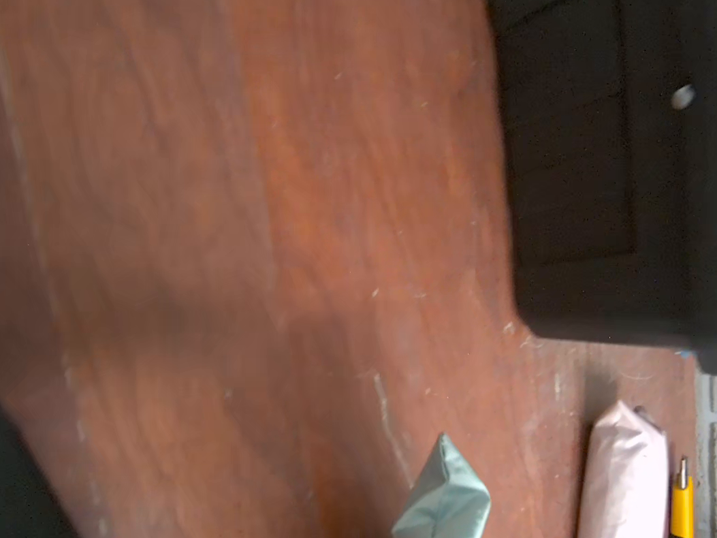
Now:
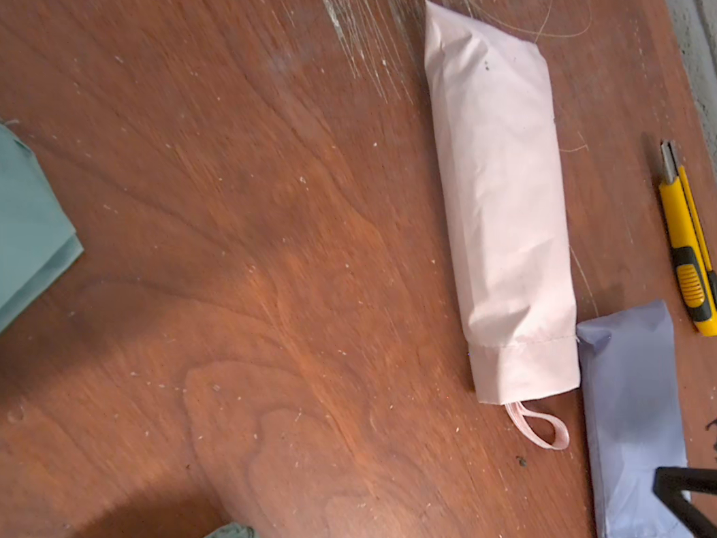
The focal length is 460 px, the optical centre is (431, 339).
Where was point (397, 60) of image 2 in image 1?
[576, 411]
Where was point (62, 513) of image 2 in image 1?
out of view
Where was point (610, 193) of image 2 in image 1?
hidden
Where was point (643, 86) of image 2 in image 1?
[675, 407]
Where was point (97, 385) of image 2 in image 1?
out of view
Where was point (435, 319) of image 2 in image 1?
out of view
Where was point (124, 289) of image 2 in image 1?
out of view
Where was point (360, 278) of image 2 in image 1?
out of view
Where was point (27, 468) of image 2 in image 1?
out of view
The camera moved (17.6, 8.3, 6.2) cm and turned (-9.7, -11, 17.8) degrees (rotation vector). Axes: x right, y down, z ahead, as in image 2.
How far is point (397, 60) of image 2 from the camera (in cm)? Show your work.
In image 1: (576, 411)
Lens distortion: small, but non-square pixels can throw off triangulation
Depth by eye ≈ 22.7 cm
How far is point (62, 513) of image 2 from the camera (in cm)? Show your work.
In image 1: out of view, so can't triangulate
Depth by eye ≈ 14.3 cm
